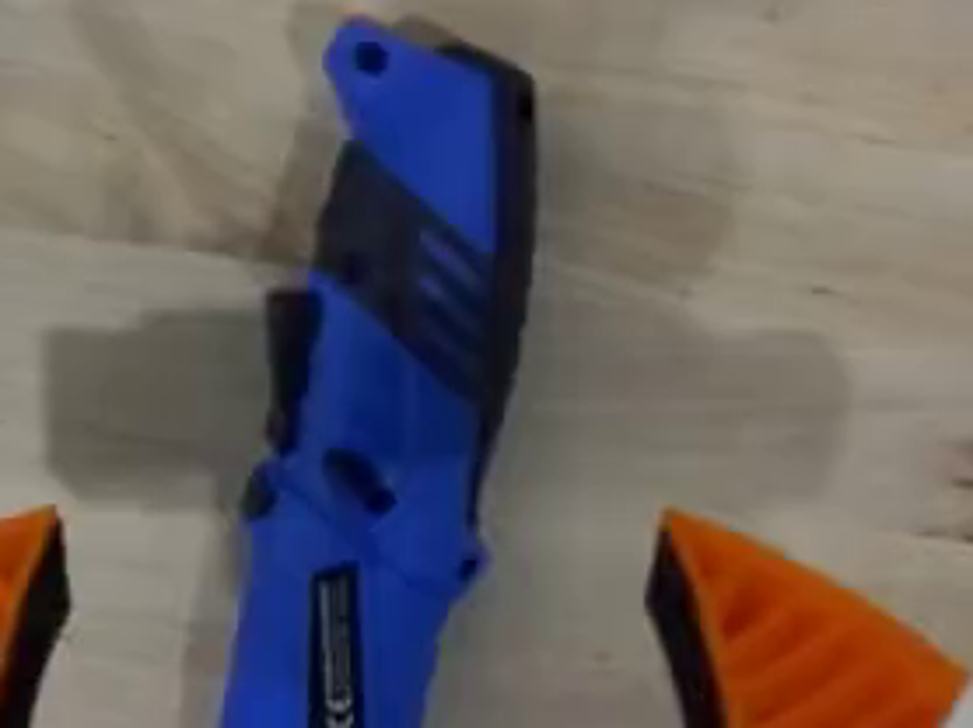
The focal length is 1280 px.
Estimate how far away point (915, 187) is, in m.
0.29
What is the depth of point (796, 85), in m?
0.29
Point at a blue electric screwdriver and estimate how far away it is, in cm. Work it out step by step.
Location: (397, 330)
Edges: (249, 480), (477, 517)
Size in pixels = √((477 - 249)² + (517 - 480)²) = 231 px
True size ≈ 5.0 cm
Distance = focal length · true size / size in pixels = 1280 · 5.0 / 231 = 27.7 cm
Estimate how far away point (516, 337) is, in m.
0.27
